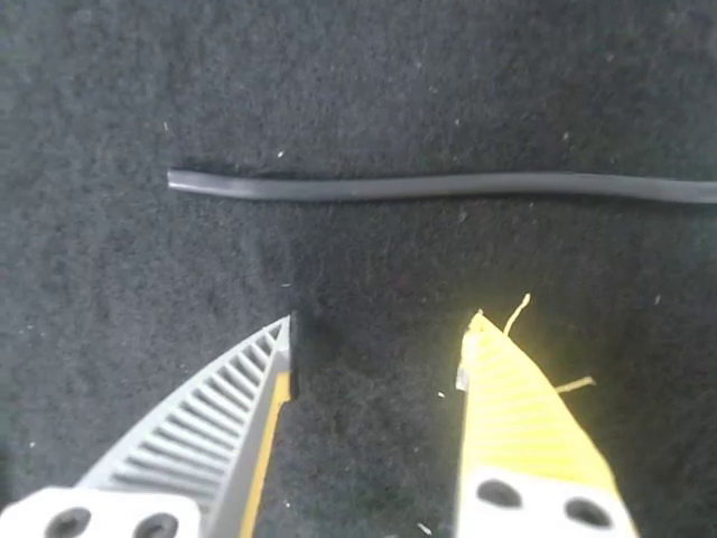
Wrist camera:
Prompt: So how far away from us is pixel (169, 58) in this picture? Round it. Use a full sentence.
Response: Pixel (169, 58) appears at a camera distance of 0.12 m.

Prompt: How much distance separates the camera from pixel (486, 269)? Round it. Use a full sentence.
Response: The distance between the camera and pixel (486, 269) comes out to 0.13 m.

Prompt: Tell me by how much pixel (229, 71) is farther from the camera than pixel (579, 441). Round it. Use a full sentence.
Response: The range offset of pixel (229, 71) beyond pixel (579, 441) is 0.03 m.

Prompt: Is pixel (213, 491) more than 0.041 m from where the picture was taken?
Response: yes

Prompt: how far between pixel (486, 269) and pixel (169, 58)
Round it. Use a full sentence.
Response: Measured point to point, pixel (486, 269) and pixel (169, 58) are 0.09 m apart.

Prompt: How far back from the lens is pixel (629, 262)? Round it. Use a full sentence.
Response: Relative to the camera, pixel (629, 262) sits at a depth of 0.13 m.

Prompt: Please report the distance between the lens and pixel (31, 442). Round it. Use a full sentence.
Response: The depth of pixel (31, 442) is 0.13 m.

